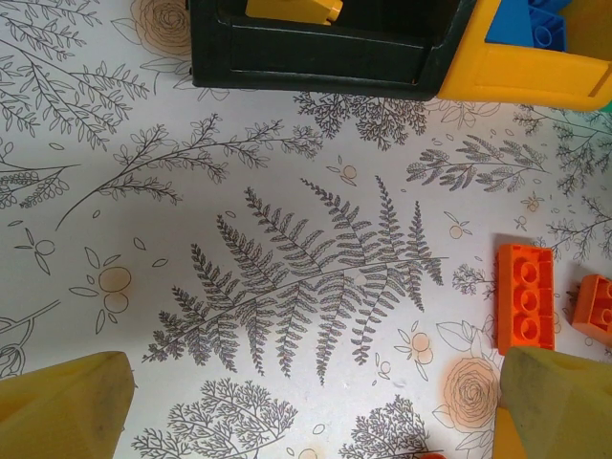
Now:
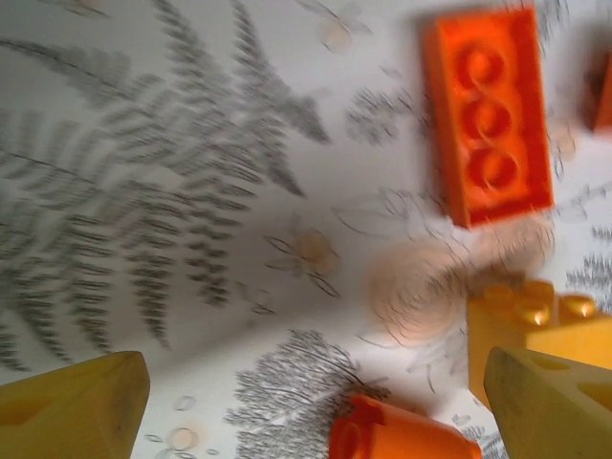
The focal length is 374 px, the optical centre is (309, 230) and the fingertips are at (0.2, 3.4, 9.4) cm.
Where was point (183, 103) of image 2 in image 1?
[378, 240]
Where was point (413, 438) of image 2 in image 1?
out of view
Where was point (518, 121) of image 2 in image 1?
[540, 305]
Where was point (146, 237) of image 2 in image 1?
[337, 308]
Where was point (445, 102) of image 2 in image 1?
[508, 284]
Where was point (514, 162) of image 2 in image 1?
[536, 326]
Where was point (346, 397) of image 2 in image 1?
[416, 457]
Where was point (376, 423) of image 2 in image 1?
out of view
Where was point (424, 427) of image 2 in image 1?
out of view
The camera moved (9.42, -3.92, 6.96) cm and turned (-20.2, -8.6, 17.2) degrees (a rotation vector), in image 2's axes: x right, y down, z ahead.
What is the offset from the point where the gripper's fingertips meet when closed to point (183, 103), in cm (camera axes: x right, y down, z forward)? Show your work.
In image 1: (378, 240)
Lens distortion: small
Corrected for the turn = (378, 240) rotated by (20.2, 8.6, -17.2) degrees = (423, 70)
Shift in x = 423 - 183 = 240 px
Pixels from centre = 423 - 309 = 114 px
Depth = (focal length × move right - pixels from centre × move ahead) / shift = (374 × 9.42 - 114 × 6.96) / 240 = (3523.08 - 793.44) / 240 = 2729.64 / 240 = 11.4 cm
Right of the camera = (x - centre x) × depth / focal length = (183 - 309) × 11.4 / 374 = -3.8 cm
Down from the camera = (y - centre y) × depth / focal length = (103 - 230) × 11.4 / 374 = -3.9 cm
From the fingertips = (right, down, depth) - fingertips = (-3.8, -3.9, 11.4) - (0.2, 3.4, 9.4) = (-4.0, -7.3, 2.0) cm
If I closed now, would that point be between the fingertips? no
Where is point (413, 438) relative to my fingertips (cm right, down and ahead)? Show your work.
In image 1: out of view, so can't triangulate
Depth ≈ 11.7 cm
Right of the camera = (x - centre x) × depth / focal length = (413 - 309) × 11.7 / 374 = 3.3 cm
Down from the camera = (y - centre y) × depth / focal length = (438 - 230) × 11.7 / 374 = 6.5 cm
From the fingertips = (right, down, depth) - fingertips = (3.3, 6.5, 11.7) - (0.2, 3.4, 9.4) = (3.1, 3.1, 2.3) cm
If I closed now, would that point be between the fingertips? no
